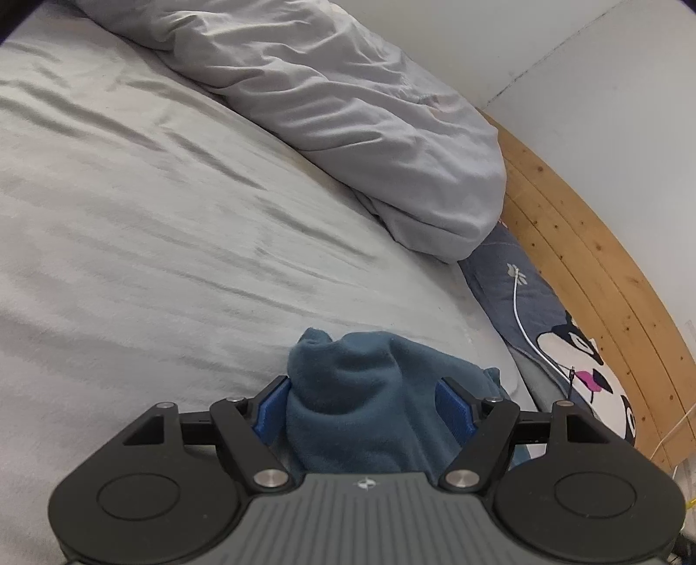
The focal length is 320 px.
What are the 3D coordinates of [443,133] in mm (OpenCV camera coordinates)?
(154, -339, 566)

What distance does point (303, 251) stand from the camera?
25.5 cm

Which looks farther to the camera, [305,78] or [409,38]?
[409,38]

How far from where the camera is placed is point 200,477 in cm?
5.6

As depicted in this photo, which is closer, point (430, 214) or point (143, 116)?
point (143, 116)

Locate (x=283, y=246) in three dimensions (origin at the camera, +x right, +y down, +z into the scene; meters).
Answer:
(-0.062, -0.044, 0.236)

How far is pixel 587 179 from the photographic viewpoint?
84.9 cm

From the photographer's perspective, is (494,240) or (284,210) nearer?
(284,210)

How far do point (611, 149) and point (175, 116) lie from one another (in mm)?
1233

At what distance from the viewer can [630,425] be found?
443 mm

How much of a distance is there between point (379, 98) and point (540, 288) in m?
0.54

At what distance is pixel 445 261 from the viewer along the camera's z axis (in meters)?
0.60

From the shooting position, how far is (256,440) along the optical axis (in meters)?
0.08

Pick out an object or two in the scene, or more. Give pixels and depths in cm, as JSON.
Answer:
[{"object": "grey bed sheet", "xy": [152, 244], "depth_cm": 13.9}]

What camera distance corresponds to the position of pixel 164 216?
0.507ft

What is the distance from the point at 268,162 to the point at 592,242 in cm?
91.8

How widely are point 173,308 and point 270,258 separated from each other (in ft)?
0.30

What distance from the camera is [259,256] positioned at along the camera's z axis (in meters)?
0.21
